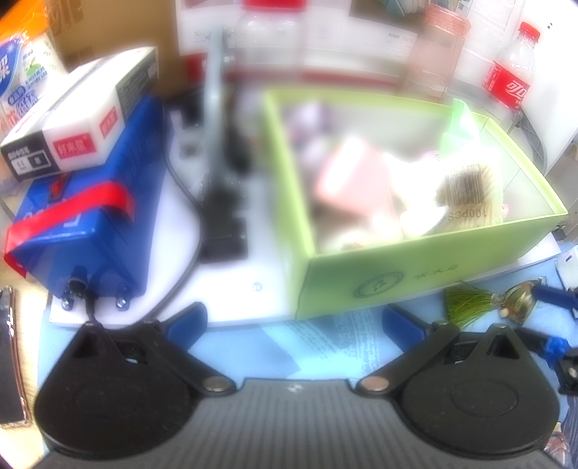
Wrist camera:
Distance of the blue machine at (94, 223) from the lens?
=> 12.0 centimetres
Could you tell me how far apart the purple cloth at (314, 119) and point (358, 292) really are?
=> 12.9 centimetres
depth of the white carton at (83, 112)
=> 11.0 centimetres
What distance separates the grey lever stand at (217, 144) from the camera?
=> 17.0 centimetres
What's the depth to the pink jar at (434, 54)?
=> 20.8 centimetres
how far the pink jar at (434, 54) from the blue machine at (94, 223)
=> 33.4 centimetres
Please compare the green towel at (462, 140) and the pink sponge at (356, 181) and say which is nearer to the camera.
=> the pink sponge
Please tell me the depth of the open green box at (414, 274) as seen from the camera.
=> 16.5 centimetres
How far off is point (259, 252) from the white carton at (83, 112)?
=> 16.8 centimetres
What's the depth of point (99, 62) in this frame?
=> 16.7 centimetres
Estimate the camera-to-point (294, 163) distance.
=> 17.3 centimetres
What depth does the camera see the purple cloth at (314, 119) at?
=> 18.8 centimetres
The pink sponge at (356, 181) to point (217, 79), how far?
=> 12.5 centimetres
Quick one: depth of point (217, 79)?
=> 16.5 centimetres
